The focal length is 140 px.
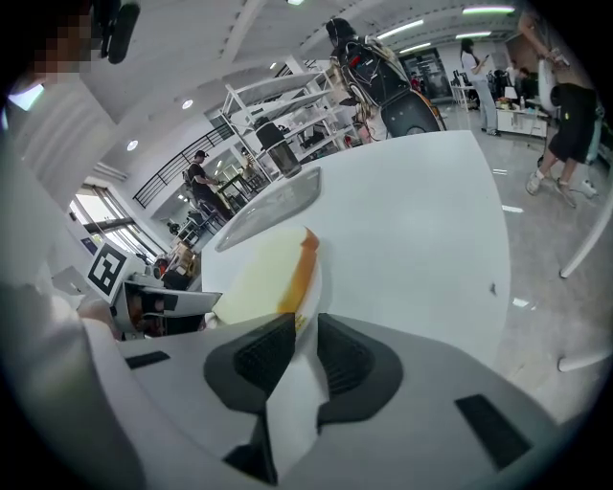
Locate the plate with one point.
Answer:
(313, 286)

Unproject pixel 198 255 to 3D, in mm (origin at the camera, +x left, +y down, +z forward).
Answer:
(2526, 295, 2968)

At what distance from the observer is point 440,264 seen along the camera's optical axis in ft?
0.29

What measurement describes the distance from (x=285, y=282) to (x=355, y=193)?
182 mm

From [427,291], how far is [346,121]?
3781mm

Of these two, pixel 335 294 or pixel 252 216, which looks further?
pixel 252 216

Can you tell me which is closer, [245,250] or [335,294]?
[335,294]

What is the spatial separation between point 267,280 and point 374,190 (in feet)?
0.64

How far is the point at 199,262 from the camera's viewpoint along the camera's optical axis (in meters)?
2.51

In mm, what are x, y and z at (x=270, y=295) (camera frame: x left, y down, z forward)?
(30, 46, 119)

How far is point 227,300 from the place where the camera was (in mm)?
140

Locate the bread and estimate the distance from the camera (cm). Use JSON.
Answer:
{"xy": [256, 278], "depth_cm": 13.7}

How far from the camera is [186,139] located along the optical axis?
4.04 m

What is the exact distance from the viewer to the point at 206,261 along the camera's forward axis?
0.42m

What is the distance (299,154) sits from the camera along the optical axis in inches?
76.76

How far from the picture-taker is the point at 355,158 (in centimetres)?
34.5

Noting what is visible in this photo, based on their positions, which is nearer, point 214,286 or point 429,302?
point 429,302

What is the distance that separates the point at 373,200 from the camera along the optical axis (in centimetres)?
18.7

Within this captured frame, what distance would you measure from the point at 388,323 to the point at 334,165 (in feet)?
1.35
